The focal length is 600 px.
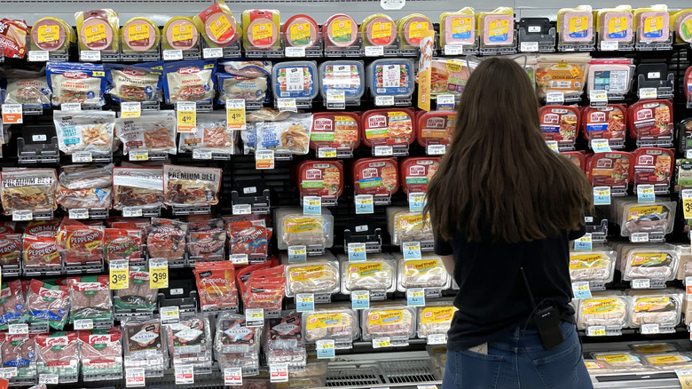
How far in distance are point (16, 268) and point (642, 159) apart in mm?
3482

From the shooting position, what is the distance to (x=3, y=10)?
4062 mm

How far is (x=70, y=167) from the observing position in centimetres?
323

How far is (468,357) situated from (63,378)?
239cm

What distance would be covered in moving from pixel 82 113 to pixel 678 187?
10.8ft

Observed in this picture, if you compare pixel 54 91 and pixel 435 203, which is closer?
pixel 435 203

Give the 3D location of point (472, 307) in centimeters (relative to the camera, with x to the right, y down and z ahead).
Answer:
(38, 34, 184)

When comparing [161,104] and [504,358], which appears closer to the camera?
[504,358]

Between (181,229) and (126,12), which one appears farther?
(126,12)

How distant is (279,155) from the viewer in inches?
129

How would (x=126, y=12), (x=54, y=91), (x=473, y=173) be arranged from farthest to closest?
(x=126, y=12), (x=54, y=91), (x=473, y=173)

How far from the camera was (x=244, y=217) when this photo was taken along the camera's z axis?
340 centimetres

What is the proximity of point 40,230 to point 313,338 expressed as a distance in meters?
1.60

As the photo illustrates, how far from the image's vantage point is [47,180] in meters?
3.15

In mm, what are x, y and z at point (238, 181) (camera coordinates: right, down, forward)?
(-583, -70, 3271)

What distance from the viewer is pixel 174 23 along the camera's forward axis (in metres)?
3.06

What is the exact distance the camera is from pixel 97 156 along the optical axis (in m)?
3.13

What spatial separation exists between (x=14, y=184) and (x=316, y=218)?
1573 millimetres

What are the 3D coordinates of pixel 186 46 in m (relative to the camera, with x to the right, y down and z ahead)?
(-0.81, -0.76, 3.09)

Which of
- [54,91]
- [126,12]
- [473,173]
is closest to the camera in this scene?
[473,173]

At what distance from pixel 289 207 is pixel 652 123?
6.92ft

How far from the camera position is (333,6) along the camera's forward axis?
428 centimetres

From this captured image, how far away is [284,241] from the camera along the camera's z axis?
3.34 m
